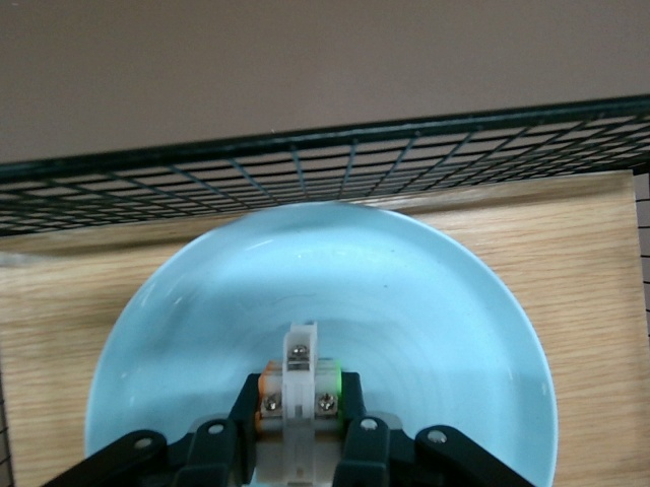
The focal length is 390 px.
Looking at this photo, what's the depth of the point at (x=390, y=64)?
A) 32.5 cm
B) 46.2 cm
A) 32.5 cm
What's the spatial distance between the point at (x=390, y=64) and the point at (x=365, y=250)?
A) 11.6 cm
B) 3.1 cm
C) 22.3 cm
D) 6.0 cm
C) 22.3 cm
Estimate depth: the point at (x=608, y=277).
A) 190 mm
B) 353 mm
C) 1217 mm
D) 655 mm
A) 190 mm
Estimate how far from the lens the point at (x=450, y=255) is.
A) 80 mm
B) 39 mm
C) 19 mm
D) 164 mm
D) 164 mm
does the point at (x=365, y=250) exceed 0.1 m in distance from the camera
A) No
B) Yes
B) Yes
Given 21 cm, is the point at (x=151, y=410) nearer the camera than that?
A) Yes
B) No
A) Yes
